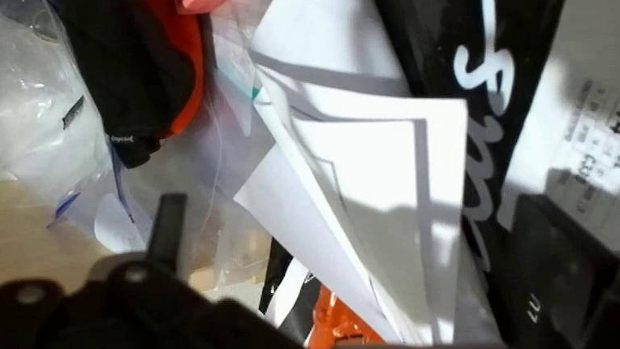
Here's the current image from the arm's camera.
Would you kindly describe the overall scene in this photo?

The photo shows a cluttered pile of packaging and papers, with clear plastic, folded white sheets and black items with white markings. There are also patches of red and orange, and dark, blurry gripper parts appear along the bottom edge.

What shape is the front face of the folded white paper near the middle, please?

It is roughly rectangular.

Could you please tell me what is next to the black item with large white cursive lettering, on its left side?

A stack of folded white paper sheets is next to it.

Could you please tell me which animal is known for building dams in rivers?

The beaver

I need to know which of the point at (379, 105) and the point at (50, 224) is farther from the camera.

The point at (50, 224).

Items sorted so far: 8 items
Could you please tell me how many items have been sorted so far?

8 items

From the camera's point of view, is the lettered black bag at (531, 26) more than 8.7 centimeters away?

Yes.

